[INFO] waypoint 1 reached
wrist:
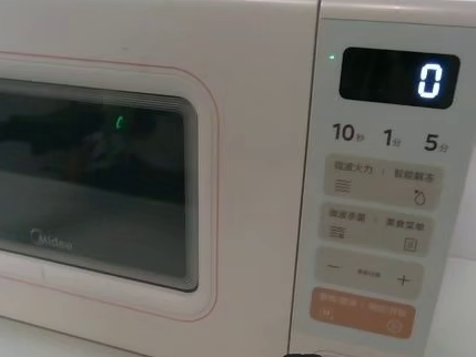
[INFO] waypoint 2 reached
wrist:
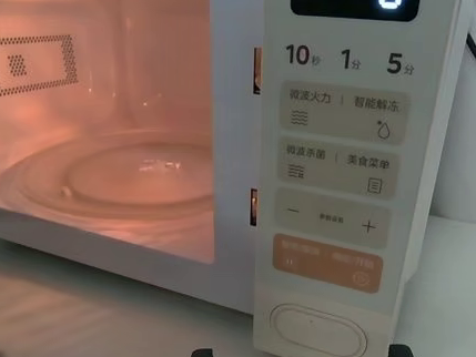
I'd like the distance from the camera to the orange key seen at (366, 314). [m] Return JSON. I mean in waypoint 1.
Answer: {"result_m": 0.249}
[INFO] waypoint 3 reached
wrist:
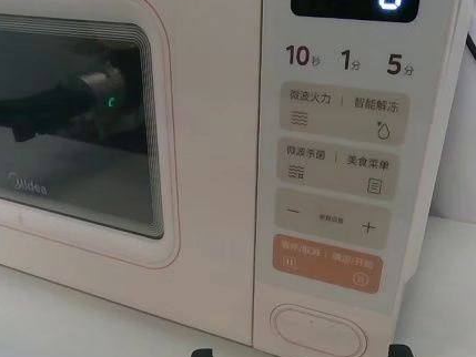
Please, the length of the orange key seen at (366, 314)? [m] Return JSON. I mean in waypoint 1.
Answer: {"result_m": 0.058}
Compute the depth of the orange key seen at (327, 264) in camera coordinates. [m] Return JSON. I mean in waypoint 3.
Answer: {"result_m": 0.228}
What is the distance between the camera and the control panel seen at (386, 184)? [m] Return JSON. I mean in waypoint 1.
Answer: {"result_m": 0.220}
